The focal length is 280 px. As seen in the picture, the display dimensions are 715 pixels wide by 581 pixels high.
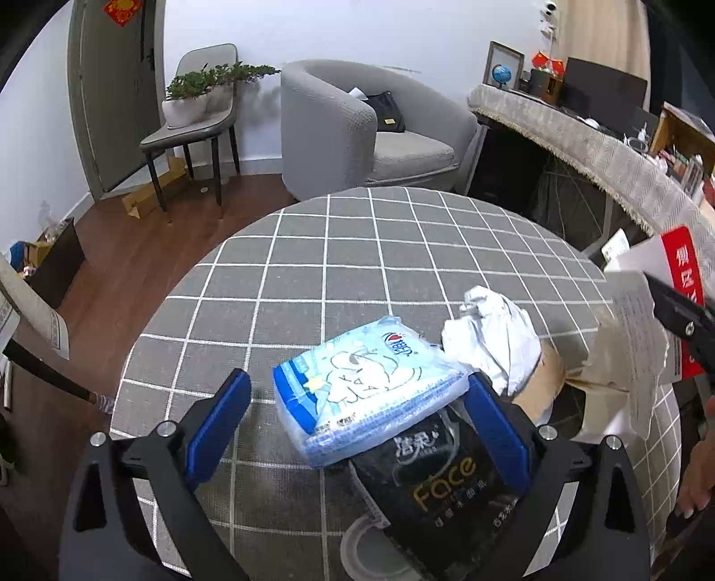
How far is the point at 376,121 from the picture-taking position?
0.62 meters

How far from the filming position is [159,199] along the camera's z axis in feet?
3.29

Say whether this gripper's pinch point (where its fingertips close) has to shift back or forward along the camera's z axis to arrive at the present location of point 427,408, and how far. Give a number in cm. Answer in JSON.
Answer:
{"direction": "back", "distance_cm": 3.6}

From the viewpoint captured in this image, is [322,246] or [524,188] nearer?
[322,246]

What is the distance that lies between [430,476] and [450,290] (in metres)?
0.13

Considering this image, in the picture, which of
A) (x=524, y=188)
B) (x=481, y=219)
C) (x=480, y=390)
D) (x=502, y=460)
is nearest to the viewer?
(x=502, y=460)

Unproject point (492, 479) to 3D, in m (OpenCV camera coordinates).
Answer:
(0.056, 0.075, 0.084)

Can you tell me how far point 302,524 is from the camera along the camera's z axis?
0.09m

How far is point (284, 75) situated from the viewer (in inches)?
28.27

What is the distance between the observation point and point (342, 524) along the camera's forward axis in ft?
0.29

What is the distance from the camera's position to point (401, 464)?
3.39 inches

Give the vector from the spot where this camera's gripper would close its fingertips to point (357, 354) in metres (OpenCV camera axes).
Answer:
(0.001, -0.010, -0.017)

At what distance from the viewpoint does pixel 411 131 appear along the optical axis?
1076 mm

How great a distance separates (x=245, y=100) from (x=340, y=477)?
1581 millimetres

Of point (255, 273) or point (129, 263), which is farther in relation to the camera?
point (129, 263)

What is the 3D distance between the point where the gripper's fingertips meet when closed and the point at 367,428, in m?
0.04

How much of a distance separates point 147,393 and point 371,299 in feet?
0.49

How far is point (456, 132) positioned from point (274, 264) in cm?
110.8

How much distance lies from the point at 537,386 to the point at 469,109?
1.64 meters

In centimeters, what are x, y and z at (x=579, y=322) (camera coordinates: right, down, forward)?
(19.2, 2.3, 17.7)

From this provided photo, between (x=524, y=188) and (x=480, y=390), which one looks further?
(x=524, y=188)

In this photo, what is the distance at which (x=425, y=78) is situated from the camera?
1.07 meters

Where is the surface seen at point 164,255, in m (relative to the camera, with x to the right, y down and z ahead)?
(-0.781, -0.166, 0.918)

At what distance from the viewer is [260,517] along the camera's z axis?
0.08m

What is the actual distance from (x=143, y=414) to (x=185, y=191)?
1587 millimetres

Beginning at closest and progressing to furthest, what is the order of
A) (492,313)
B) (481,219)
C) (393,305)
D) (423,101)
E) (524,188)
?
(492,313), (393,305), (481,219), (423,101), (524,188)

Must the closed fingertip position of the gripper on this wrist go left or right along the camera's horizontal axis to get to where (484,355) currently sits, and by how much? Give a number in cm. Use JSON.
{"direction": "right", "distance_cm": 5.9}
